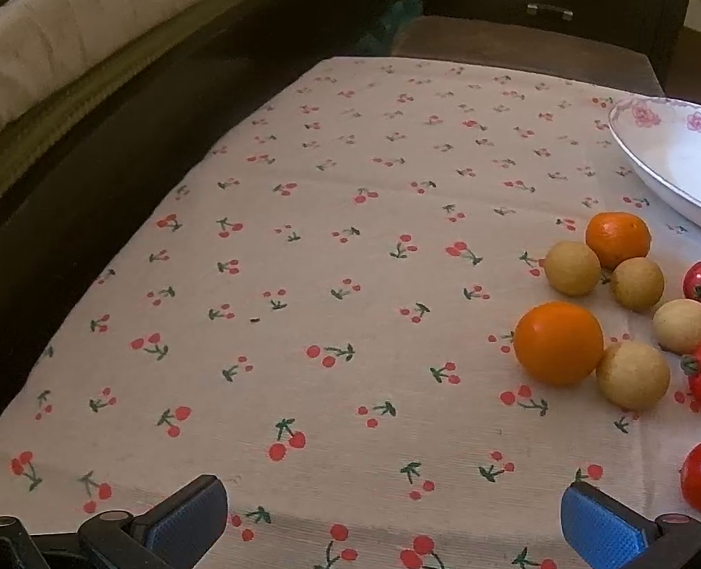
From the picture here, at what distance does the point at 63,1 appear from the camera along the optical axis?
227mm

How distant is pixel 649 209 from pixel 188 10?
0.364 m

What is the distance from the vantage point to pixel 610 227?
235mm

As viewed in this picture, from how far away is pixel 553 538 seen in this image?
0.506 ft

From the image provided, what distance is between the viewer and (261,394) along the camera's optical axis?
0.668ft

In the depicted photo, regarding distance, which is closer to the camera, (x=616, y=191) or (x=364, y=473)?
(x=364, y=473)

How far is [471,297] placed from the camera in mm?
239

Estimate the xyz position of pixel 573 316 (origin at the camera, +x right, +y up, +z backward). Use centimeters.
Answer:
(8.6, -1.1, -19.1)

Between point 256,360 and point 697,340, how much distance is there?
0.194 m

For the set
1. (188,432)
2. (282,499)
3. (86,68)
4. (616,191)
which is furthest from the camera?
(616,191)

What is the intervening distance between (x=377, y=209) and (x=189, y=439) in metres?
0.161

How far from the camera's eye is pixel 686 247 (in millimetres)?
264

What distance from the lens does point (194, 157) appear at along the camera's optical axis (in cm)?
36.2

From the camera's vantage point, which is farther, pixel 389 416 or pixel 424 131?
pixel 424 131

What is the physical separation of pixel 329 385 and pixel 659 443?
0.452ft

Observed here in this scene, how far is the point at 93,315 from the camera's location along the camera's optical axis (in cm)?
23.8

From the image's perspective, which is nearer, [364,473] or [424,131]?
[364,473]

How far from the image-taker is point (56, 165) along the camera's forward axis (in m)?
0.255

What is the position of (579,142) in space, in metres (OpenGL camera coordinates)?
(0.168, 0.112, -0.357)

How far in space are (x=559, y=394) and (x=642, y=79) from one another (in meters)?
0.430

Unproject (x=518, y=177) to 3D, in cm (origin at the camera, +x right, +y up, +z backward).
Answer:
(10.4, 7.0, -31.5)

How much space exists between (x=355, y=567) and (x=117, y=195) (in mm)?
253

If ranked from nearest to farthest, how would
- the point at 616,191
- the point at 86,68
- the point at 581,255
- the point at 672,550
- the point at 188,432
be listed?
the point at 672,550, the point at 188,432, the point at 581,255, the point at 86,68, the point at 616,191
